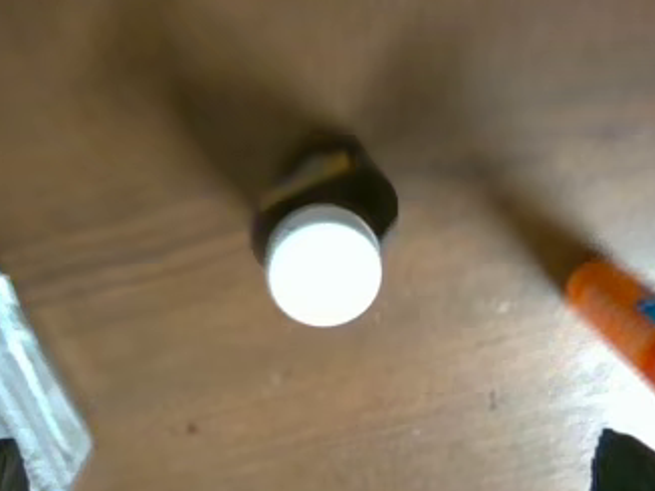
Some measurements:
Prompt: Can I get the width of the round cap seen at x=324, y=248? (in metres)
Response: Looks like 0.030 metres.

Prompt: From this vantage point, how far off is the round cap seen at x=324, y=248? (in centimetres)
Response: It's about 16.8 centimetres away.

